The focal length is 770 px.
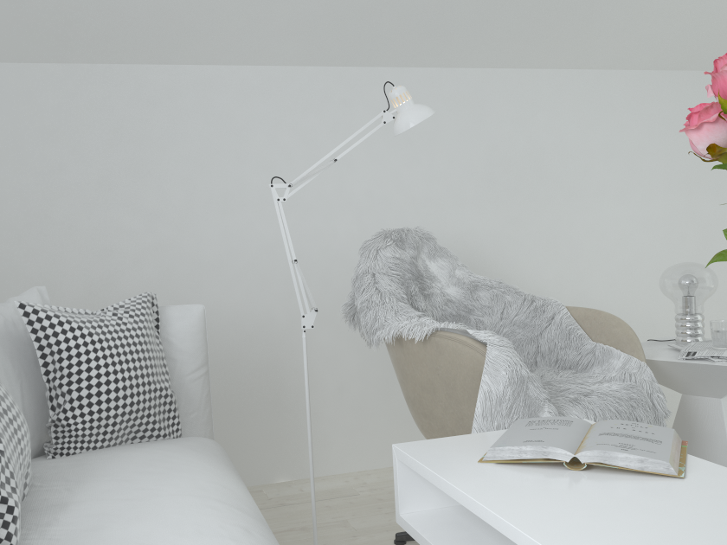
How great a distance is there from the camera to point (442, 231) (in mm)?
3196

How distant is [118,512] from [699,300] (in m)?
2.03

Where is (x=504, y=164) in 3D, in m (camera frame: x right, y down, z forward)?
(0.59, -0.46, 3.28)

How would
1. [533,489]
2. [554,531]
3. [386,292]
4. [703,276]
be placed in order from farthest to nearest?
[703,276], [386,292], [533,489], [554,531]

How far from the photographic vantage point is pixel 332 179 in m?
3.04

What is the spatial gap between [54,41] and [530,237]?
2022mm

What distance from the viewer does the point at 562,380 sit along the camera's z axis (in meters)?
2.24

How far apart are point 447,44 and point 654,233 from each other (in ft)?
4.26

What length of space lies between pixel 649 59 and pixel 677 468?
2.58 m

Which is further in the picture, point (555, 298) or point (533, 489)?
point (555, 298)

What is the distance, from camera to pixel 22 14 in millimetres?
2502

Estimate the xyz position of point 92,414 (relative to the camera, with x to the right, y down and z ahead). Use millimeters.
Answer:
(-650, 341, 1813)

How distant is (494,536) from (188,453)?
765mm

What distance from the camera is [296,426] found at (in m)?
3.02

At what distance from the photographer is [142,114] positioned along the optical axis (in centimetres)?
281

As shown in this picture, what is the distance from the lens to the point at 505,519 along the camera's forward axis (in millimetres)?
1115

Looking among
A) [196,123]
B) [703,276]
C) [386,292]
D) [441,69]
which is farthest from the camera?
[441,69]

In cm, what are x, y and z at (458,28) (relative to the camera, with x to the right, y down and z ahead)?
(37, -95, 300)

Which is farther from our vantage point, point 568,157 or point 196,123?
point 568,157

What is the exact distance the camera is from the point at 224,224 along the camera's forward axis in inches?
115

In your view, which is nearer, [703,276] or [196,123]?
[703,276]

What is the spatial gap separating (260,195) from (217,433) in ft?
3.05

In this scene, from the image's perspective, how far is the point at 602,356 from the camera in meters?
2.35
